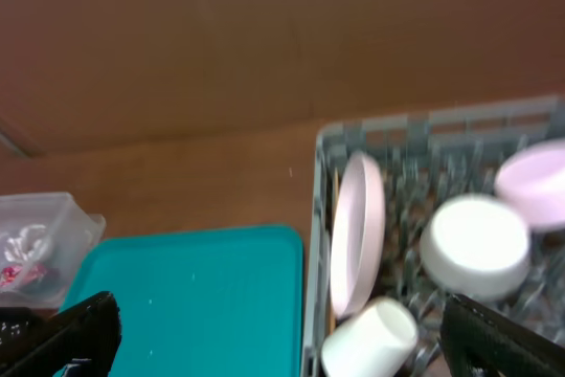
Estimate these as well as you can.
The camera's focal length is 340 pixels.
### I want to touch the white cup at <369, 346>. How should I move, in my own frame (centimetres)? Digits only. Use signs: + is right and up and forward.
(8.4, -19.6, 15.6)

